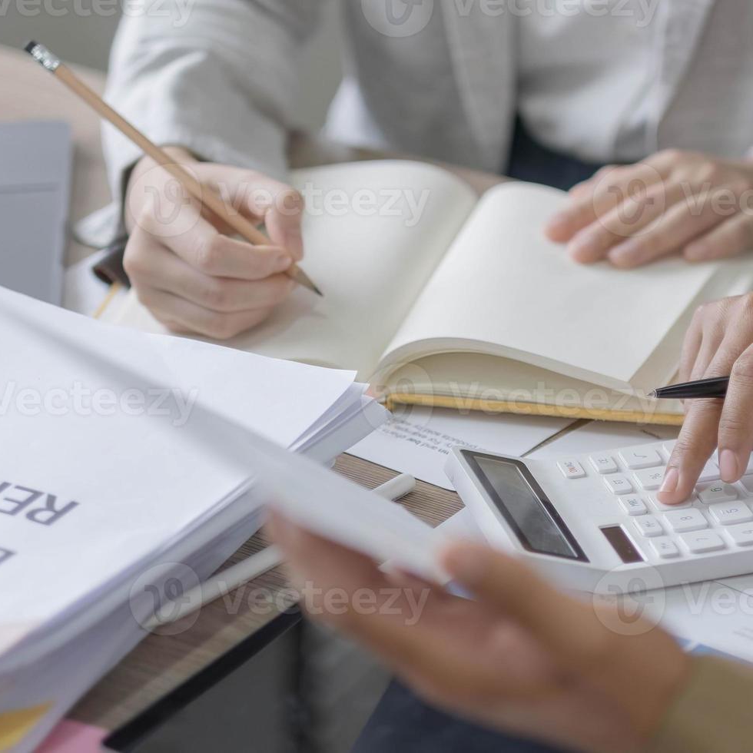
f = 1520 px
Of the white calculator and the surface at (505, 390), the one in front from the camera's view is the white calculator.
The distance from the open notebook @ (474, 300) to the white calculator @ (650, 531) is 17 cm.
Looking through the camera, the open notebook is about 69 cm away.
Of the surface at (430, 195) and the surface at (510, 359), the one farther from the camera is the surface at (430, 195).
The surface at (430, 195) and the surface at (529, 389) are 17 cm apart.
